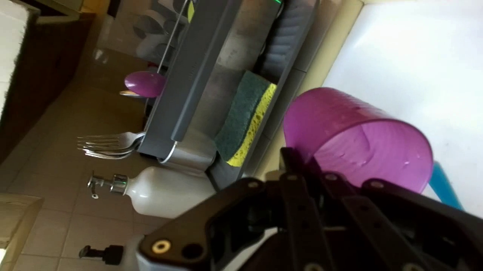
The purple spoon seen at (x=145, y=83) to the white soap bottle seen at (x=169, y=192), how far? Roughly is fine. Estimated: 7 inches.
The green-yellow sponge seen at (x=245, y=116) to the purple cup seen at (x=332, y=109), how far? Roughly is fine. Estimated: 8 inches.
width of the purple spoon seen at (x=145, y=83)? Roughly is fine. About 2 inches.
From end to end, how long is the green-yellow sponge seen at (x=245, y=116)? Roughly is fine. Somewhere around 5 inches.
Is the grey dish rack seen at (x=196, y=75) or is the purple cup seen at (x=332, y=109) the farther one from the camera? The grey dish rack is further away.
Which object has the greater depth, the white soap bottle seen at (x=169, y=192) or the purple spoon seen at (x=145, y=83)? The white soap bottle, I'd say.
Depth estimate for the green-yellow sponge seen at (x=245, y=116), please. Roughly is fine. Estimated at 14 inches.
